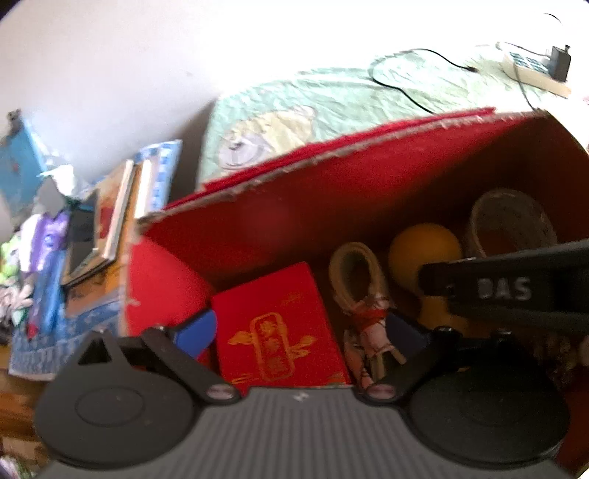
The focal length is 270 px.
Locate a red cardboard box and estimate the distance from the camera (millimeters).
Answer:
[331,192], 162 millimeters

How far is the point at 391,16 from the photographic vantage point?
1.216 ft

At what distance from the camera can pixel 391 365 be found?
0.15 meters

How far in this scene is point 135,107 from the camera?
44.3 cm

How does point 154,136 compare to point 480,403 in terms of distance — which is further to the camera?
point 154,136

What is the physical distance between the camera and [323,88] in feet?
1.33

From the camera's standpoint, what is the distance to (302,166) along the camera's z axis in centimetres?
13.9

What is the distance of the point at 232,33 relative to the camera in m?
0.37

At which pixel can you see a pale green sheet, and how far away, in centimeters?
(331, 100), 38.2 centimeters

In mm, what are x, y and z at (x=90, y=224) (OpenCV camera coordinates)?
(-346, -32, 344)

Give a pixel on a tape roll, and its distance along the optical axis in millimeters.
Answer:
(511, 221), 196 millimeters

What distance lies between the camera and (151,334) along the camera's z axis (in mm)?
86

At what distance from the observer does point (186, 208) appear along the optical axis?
14.4 centimetres

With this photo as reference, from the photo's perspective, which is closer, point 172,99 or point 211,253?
point 211,253

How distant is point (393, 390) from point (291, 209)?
12.6 cm

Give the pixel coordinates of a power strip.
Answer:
(533, 70)

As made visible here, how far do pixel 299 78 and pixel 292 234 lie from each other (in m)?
0.39

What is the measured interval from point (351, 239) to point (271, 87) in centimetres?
38.5

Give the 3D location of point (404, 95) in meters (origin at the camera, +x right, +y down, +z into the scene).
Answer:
(0.155, -0.228, 0.355)

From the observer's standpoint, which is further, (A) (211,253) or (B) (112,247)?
(B) (112,247)

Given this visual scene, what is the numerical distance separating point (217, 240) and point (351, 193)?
0.09 m

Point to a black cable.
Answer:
(418, 103)
